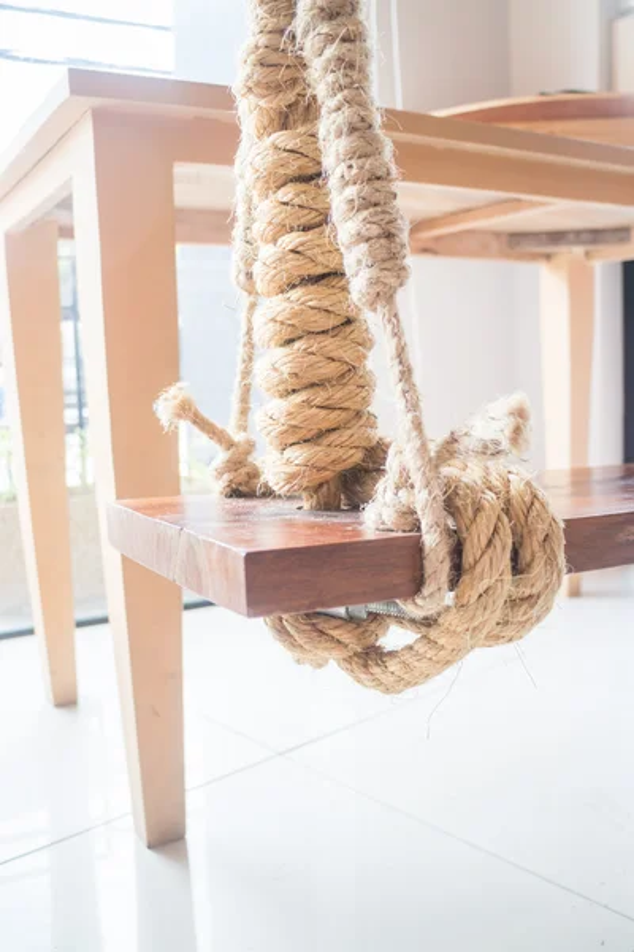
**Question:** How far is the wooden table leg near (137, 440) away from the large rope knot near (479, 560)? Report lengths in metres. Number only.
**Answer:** 0.5

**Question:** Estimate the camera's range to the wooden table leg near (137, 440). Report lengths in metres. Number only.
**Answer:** 1.3

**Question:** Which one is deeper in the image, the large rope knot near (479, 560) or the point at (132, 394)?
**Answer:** point at (132, 394)

